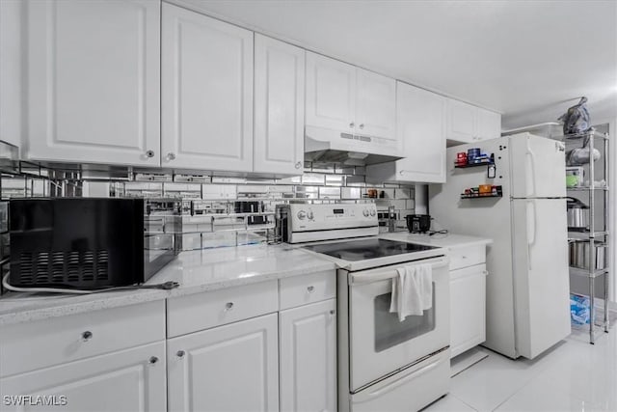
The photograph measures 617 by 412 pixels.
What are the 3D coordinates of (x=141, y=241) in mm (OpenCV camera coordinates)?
(-636, 136, 1008)

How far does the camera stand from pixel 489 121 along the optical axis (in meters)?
2.78

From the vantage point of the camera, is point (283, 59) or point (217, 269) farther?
point (283, 59)

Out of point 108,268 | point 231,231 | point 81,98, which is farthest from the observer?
point 231,231

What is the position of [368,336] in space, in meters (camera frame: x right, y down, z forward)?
(0.31, 0.68, 1.38)

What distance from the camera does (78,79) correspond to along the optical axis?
116 cm

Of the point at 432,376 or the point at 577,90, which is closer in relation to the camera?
the point at 432,376

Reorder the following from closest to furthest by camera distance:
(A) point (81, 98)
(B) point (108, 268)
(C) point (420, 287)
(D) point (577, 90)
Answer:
(B) point (108, 268)
(A) point (81, 98)
(C) point (420, 287)
(D) point (577, 90)

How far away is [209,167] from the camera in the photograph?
1.45 metres

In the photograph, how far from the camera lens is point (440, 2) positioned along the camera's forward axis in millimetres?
1342

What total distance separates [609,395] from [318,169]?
8.04ft

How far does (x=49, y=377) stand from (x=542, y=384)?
2.70 m

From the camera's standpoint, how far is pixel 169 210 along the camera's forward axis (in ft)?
4.70

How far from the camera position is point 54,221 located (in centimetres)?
93

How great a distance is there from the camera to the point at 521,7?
138 centimetres

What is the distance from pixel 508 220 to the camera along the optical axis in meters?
2.08

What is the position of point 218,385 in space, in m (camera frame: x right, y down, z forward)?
(-0.37, 0.74, 1.10)

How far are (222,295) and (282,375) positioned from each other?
1.64 ft

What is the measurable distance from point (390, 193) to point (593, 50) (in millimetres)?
1651

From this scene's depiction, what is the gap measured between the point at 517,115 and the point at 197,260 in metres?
3.58

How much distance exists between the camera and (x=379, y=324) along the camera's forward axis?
1.44 m

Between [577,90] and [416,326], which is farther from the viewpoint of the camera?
[577,90]

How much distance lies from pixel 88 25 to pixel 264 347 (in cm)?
163
